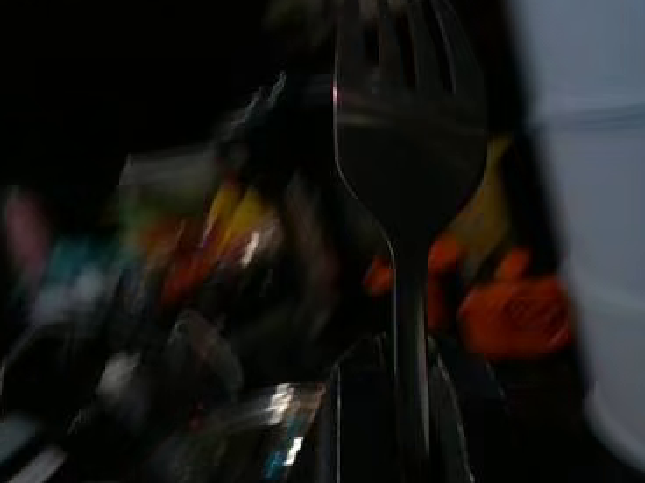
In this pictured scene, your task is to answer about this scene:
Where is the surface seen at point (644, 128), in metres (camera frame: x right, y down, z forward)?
(0.166, -0.058, 0.359)

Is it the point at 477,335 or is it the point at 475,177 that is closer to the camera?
the point at 475,177

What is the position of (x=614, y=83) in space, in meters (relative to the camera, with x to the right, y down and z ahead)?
(0.153, -0.083, 0.365)

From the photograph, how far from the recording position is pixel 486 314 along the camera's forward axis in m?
0.716

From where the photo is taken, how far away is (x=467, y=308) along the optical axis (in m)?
0.736

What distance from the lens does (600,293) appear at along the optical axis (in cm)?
42.9

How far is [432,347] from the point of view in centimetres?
9.9

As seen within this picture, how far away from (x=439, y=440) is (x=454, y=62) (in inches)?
2.69

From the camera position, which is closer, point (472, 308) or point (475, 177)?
point (475, 177)

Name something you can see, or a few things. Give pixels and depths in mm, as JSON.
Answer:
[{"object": "fork", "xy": [405, 112], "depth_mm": 119}]

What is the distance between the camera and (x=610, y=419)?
470 millimetres

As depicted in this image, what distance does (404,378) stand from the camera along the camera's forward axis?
0.093 meters

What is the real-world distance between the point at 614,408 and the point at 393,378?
1.385ft

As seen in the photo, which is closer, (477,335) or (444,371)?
(444,371)

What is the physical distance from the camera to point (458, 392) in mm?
85

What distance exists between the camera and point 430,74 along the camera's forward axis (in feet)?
0.400

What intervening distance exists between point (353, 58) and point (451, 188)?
0.092 feet
